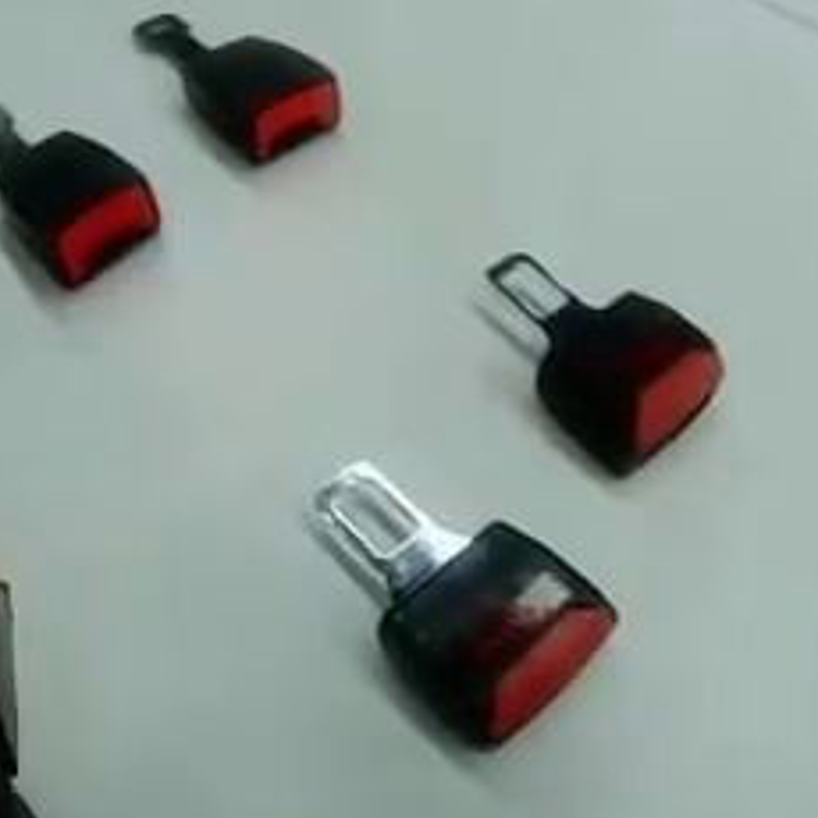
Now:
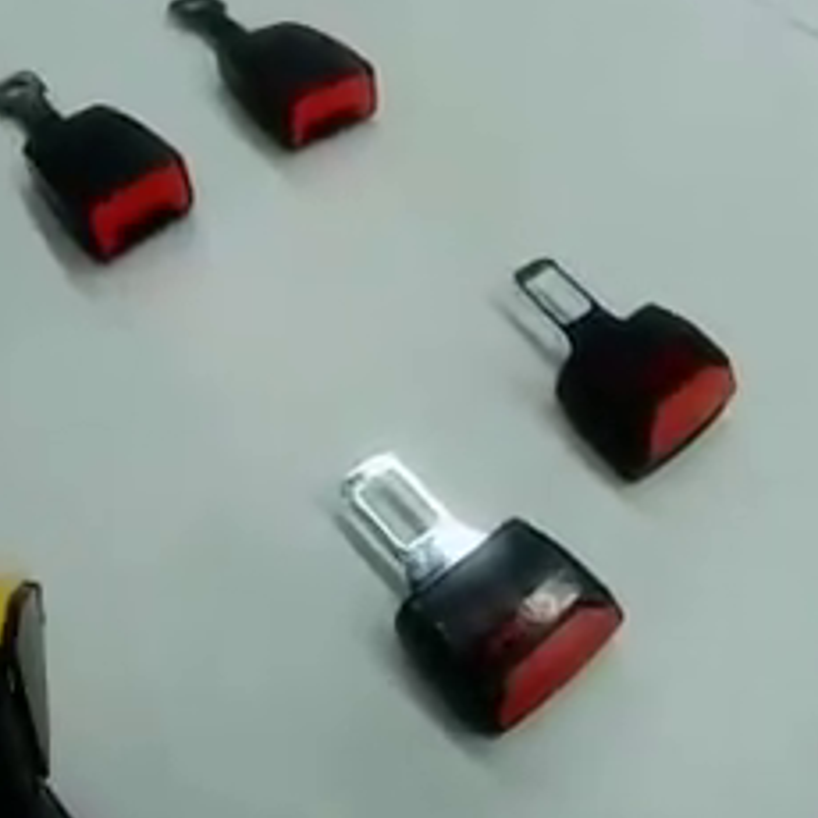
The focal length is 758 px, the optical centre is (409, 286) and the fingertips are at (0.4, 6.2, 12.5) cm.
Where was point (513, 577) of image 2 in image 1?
[498, 582]
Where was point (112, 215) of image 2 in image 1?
[79, 240]
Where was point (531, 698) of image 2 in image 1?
[524, 707]
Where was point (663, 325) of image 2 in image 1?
[643, 313]
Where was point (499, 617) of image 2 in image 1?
[485, 623]
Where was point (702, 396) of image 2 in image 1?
[688, 383]
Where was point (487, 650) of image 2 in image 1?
[475, 657]
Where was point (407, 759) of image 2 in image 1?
[394, 772]
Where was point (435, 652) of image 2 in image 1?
[421, 663]
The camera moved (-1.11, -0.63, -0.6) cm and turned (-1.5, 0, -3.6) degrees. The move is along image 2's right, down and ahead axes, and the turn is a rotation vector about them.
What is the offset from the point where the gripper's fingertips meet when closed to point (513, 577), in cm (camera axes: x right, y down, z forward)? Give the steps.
Same point in image 1: (498, 582)
Lens distortion: too large to triangulate
Depth by eye: about 19.9 cm
Right of the camera: about 2.9 cm
Down from the camera: about 8.1 cm
Offset = (right, down, depth) - fingertips = (2.9, 8.1, 19.9) - (0.4, 6.2, 12.5) = (2.5, 1.9, 7.4) cm
Between the fingers? no
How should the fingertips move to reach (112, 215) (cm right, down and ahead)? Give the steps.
Same point in image 1: (79, 240)
Lens distortion: too large to triangulate
Depth by eye: about 28.0 cm
Right of the camera: about -11.7 cm
Down from the camera: about -2.8 cm
Offset = (right, down, depth) - fingertips = (-11.7, -2.8, 28.0) - (0.4, 6.2, 12.5) = (-12.1, -9.0, 15.5) cm
Between the fingers? no
